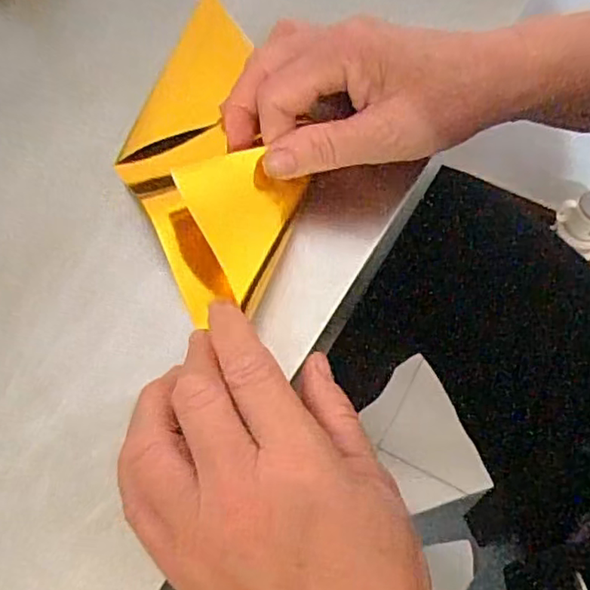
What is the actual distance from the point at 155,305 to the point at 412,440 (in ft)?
2.600

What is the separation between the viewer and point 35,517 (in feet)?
0.786

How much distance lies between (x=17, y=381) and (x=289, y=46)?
0.201m

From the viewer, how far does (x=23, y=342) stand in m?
0.285

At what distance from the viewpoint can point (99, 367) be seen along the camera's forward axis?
0.273m

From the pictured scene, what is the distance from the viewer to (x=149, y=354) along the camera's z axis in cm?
27.2

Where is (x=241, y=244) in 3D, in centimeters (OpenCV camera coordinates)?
(-2.7, -2.5, 30.8)

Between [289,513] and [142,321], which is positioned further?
[142,321]

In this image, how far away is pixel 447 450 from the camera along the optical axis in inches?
38.80

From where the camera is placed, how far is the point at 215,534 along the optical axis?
20.2cm

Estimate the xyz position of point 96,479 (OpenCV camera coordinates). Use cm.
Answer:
(-8.0, 7.5, 24.1)

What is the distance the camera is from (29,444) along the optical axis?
0.255m

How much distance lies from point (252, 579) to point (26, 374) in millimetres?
144

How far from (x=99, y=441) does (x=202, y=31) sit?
25.0 centimetres

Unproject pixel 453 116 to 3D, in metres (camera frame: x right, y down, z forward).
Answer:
(0.073, -0.082, 0.279)

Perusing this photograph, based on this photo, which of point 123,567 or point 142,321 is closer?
point 123,567

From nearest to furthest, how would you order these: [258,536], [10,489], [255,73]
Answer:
[258,536]
[10,489]
[255,73]

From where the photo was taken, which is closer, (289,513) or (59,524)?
(289,513)

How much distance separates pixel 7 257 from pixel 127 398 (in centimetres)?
11.0

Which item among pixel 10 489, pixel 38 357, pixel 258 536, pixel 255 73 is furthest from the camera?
pixel 255 73

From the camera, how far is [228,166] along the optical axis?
0.982 feet

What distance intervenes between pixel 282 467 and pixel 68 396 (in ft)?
0.373

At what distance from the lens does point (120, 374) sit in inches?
10.59
